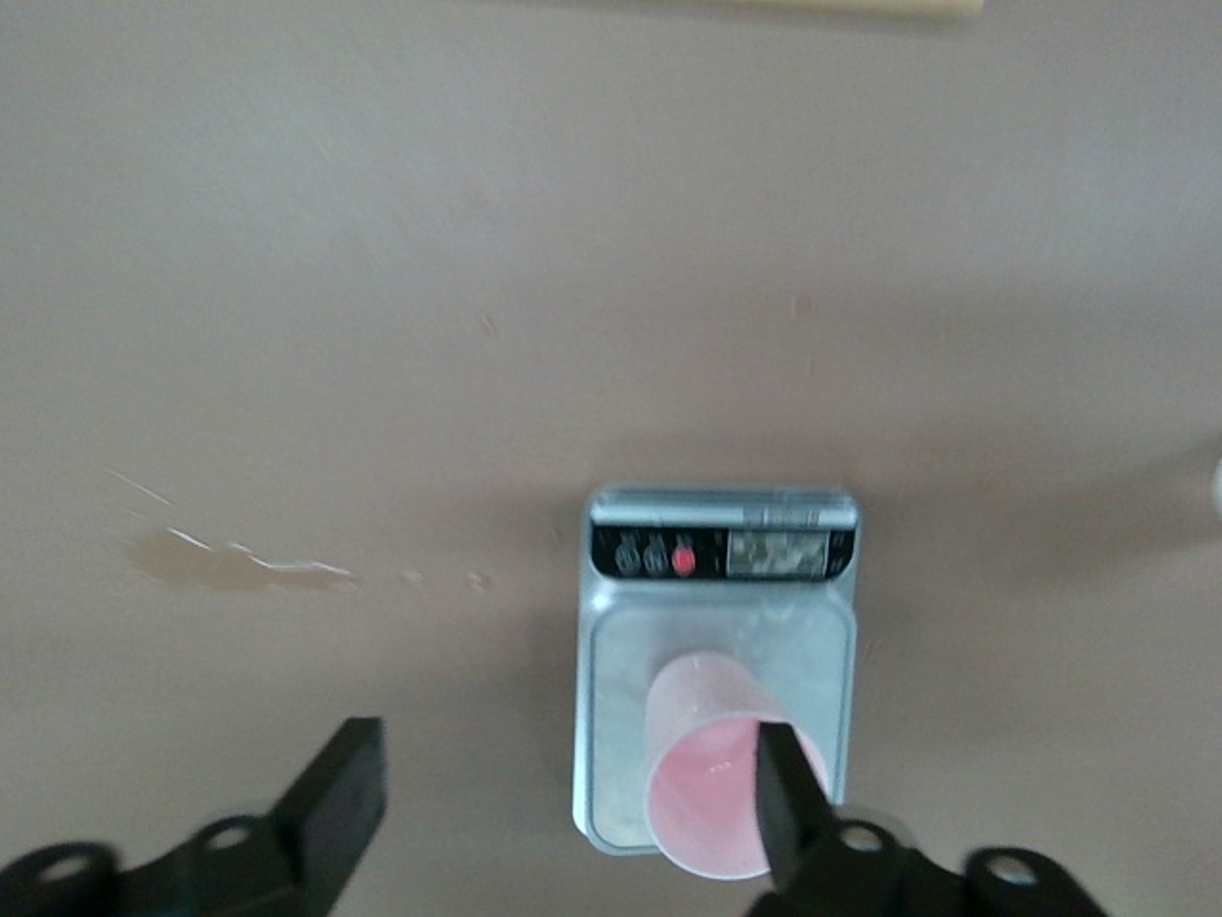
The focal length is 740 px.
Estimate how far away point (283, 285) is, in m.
0.36
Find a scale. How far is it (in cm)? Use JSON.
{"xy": [736, 572], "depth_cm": 38.2}
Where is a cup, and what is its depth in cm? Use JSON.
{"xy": [707, 707], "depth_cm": 31.0}
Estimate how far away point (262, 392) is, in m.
0.36
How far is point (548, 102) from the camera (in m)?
0.35
